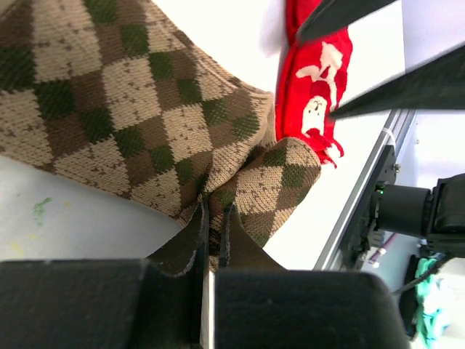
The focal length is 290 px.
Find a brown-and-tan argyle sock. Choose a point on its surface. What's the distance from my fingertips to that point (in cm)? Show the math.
Where the fingertips would meet: pixel (220, 210), depth ≈ 14.9 cm
Brown-and-tan argyle sock: pixel (115, 105), depth ≈ 11.0 cm
Ahead = object depth - fingertip depth = 11.0 - 14.9 = -3.9 cm
Right of the fingertips ≈ -3.9 cm
Down from the fingertips ≈ -4.5 cm
Straight-line distance = sqrt(ahead^2 + right^2 + down^2) = sqrt((-3.9)^2 + (-3.9)^2 + (-4.5)^2) = 7.1 cm
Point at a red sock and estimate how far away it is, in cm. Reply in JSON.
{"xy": [312, 85], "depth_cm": 22.2}
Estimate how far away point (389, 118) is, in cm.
44.1
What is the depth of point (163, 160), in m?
0.128
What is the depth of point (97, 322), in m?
0.030
